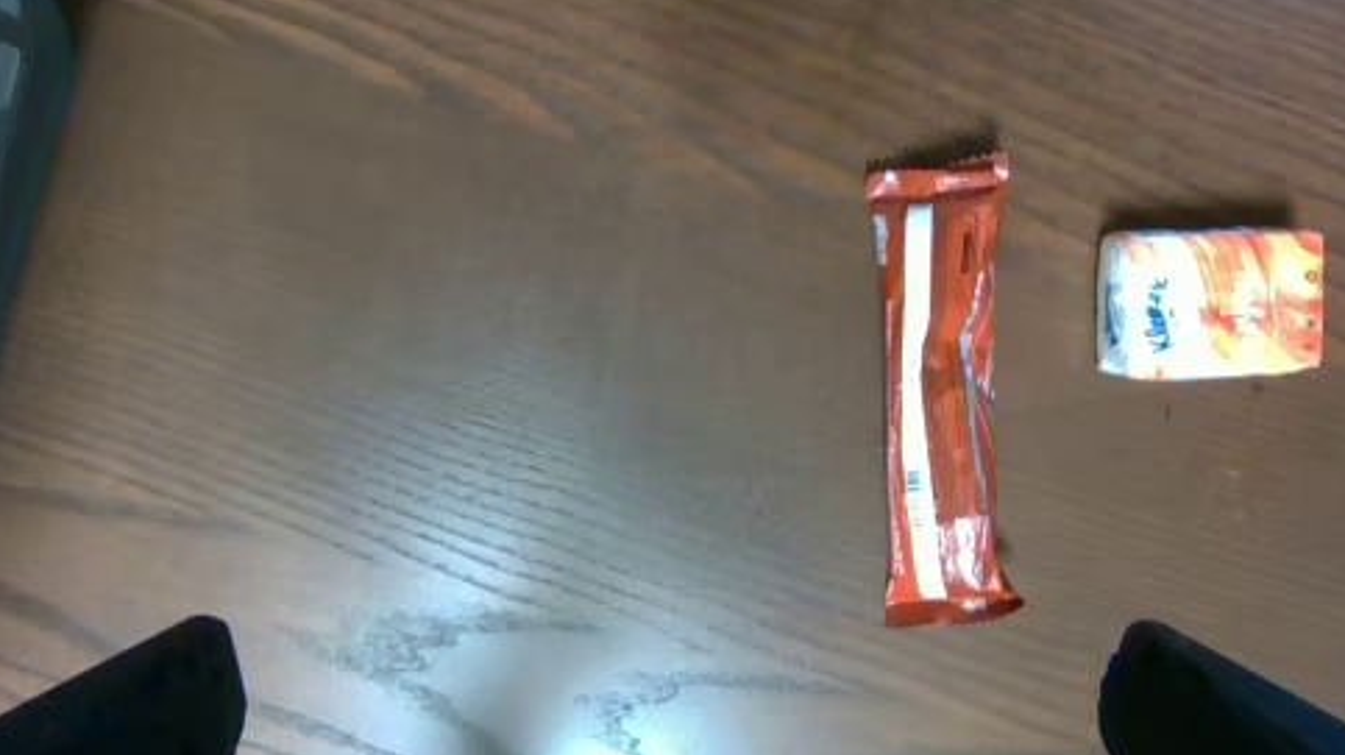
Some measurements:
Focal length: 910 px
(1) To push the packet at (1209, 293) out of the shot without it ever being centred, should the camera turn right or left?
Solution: left
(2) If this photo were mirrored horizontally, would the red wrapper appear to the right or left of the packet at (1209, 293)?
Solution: right
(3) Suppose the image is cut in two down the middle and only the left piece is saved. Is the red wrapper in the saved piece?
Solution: no
